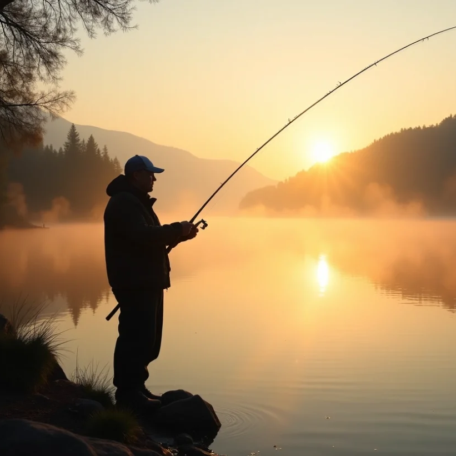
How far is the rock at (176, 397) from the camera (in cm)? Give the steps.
Opposite edges: (161, 403), (192, 393)
Real size ≈ 34.5 cm
Size in the image = √((192 - 161)² + (403 - 393)²) = 33 px
Focal length ≈ 690 px
Distance = focal length × real size / size in the image = 690 × 34.5 / 33 = 721.4 cm
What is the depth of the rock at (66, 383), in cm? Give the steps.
Opposite edges: (54, 382), (77, 385)
Real size ≈ 24.4 cm
Size in the image = √((77 - 54)² + (385 - 382)²) = 23 px
Distance = focal length × real size / size in the image = 690 × 24.4 / 23 = 732.0 cm
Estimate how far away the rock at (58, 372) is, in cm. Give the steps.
Opposite edges: (48, 378), (67, 378)
Real size ≈ 21.1 cm
Size in the image = 67 - 48 = 19 px
Distance = focal length × real size / size in the image = 690 × 21.1 / 19 = 766.3 cm
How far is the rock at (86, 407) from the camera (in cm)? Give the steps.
Opposite edges: (70, 406), (103, 410)
Real size ≈ 30.2 cm
Size in the image = √((103 - 70)² + (410 - 406)²) = 33 px
Distance = focal length × real size / size in the image = 690 × 30.2 / 33 = 631.5 cm
